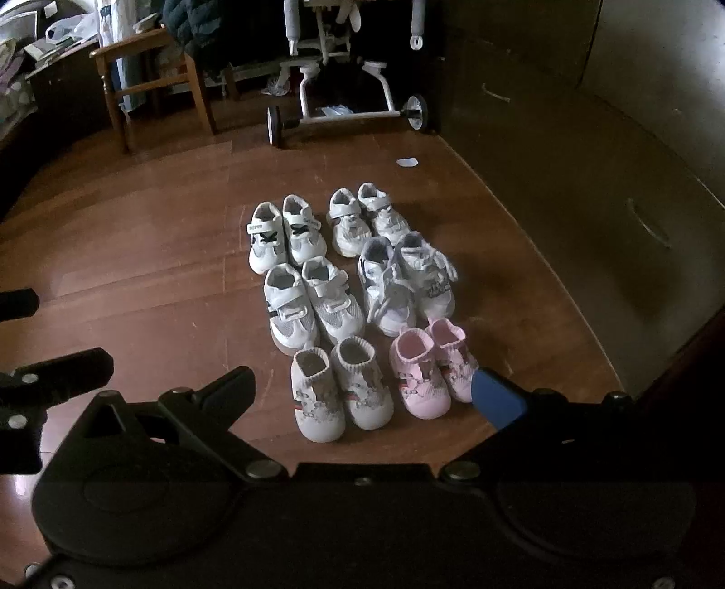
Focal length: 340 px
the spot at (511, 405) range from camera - 9.1 cm
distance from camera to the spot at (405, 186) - 78.6 cm
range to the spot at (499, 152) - 69.0 cm
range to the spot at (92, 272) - 57.4 cm
